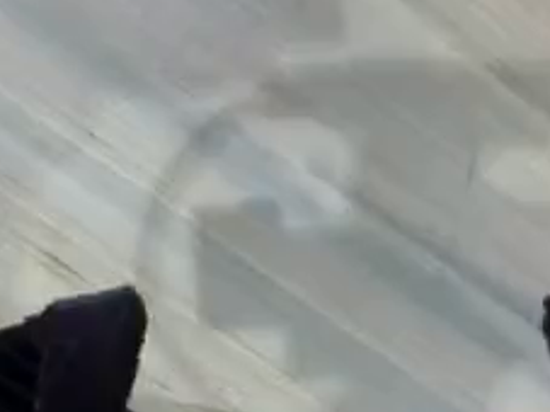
Question: Tell me the distance from the camera to the surface at column 248, row 20. (Unit: centimeters)
Answer: about 41.8 centimeters

Question: The surface at column 463, row 316 and the surface at column 354, row 243: distance in centimeters?
Answer: about 6.8 centimeters

Question: The surface at column 105, row 20: less than 80 centimeters from camera? Write 1 for yes and 0 for no.
Answer: 1

Question: Tell me the distance from the camera to the surface at column 233, row 243. (Unit: centimeters)
Answer: about 43.6 centimeters

